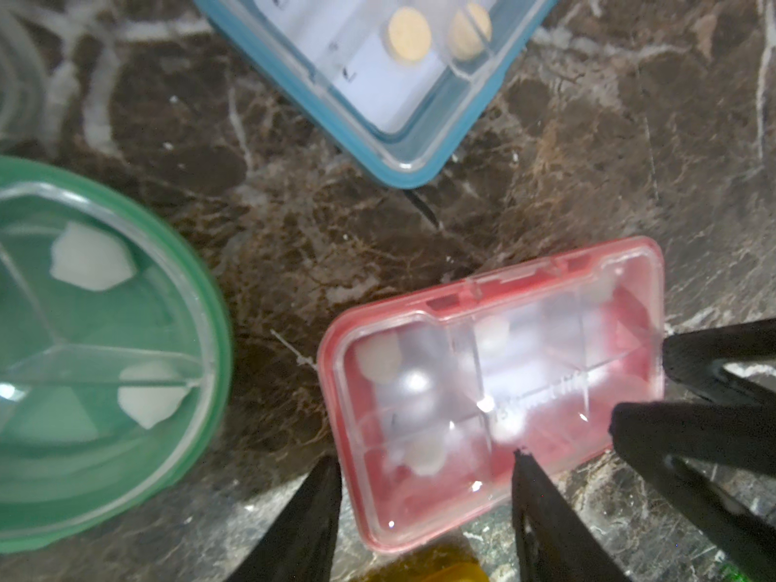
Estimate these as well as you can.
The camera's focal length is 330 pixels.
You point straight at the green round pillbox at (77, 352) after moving 0.082 meters left and 0.041 meters up.
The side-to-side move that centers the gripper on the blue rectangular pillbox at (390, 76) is 0.009 meters left.
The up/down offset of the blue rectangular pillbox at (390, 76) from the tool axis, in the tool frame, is 0.097 meters up.
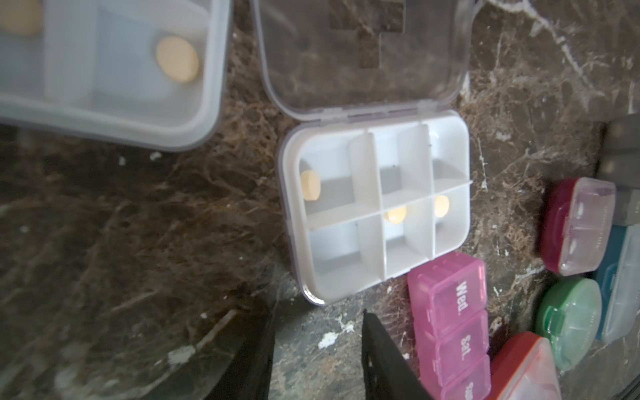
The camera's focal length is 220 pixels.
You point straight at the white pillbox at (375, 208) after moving 0.023 meters right and 0.045 meters up.
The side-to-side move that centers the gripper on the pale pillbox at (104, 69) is 0.060 meters left.
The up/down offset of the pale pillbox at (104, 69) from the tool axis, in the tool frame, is 0.090 meters up.
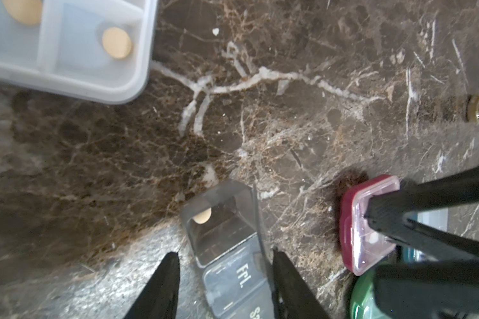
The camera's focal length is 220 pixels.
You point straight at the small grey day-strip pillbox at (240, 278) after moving 0.008 meters right and 0.022 meters down.
